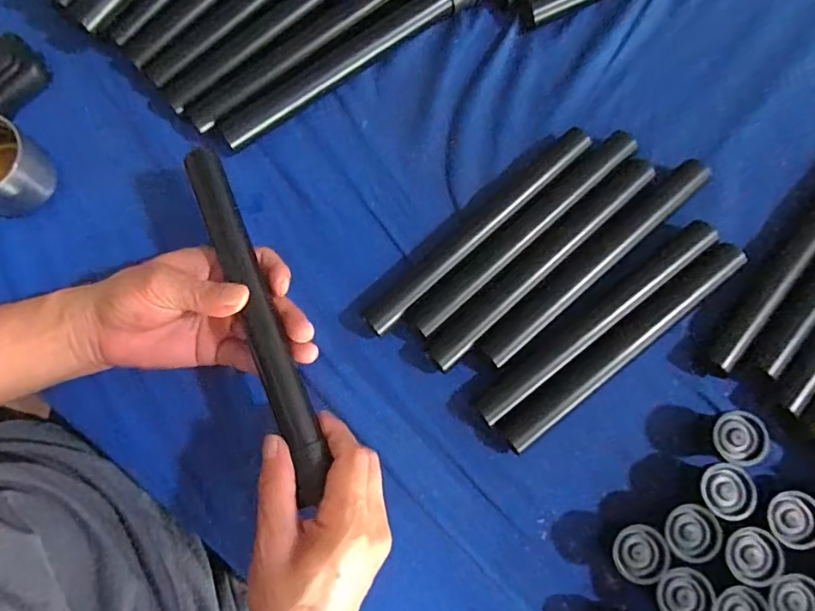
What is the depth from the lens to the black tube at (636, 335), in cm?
37.7
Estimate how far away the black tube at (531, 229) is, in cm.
39.3
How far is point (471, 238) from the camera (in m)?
0.386
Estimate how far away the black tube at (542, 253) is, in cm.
38.9
